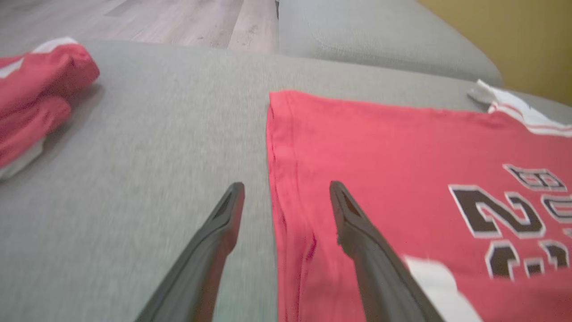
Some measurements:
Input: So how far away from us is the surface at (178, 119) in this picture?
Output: 19.0 centimetres
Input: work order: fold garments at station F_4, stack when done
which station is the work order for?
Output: station F_4
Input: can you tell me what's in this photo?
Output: two dark gripper fingers reach over a red garment with black and white lettering laid out on a grey surface, with more red and white fabric off to the left.
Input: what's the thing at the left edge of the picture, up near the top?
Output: it's a bunched-up piece of red and white fabric.
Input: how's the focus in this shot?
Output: a bit soft and blurry
